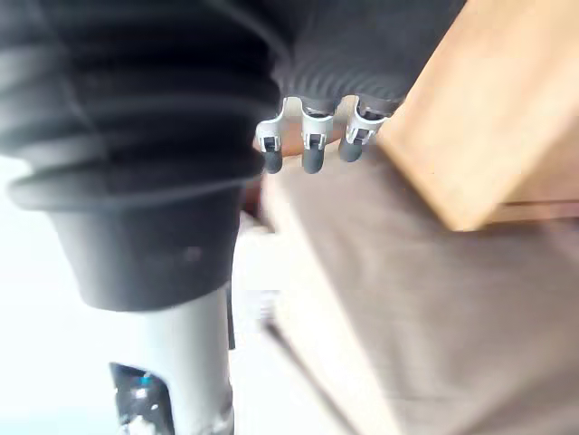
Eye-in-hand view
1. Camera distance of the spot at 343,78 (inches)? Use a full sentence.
The spot at 343,78 has a depth from the camera of 3.1 in.
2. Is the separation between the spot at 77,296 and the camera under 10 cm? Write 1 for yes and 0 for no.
1
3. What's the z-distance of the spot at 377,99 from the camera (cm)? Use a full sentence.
The depth of the spot at 377,99 is 9.4 cm.
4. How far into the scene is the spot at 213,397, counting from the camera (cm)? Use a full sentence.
The camera sees the spot at 213,397 at a depth of 7.7 cm.
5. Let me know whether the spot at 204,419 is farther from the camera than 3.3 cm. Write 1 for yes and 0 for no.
1
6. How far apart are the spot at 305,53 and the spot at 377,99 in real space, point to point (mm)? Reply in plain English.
Straight-line distance, the spot at 305,53 to the spot at 377,99: 38 mm.
